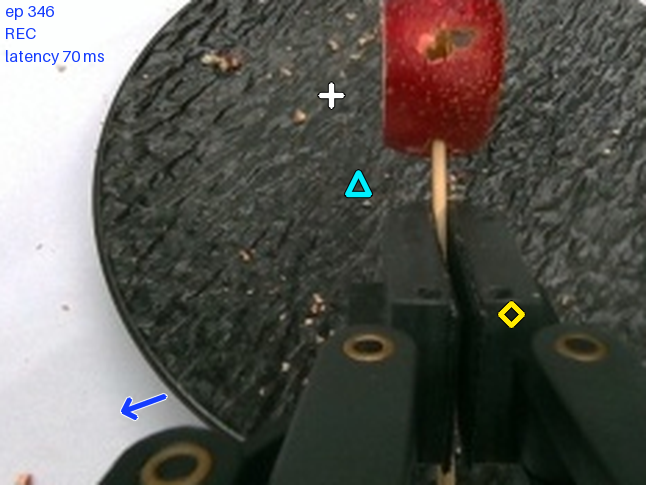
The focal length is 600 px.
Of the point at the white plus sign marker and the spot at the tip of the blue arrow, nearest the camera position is the spot at the tip of the blue arrow.
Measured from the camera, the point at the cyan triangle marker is 19.5 centimeters away.
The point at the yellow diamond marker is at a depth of 6.9 centimeters.
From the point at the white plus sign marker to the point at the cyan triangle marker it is 3.7 centimeters.
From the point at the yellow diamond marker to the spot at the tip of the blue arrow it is 13.6 centimeters.
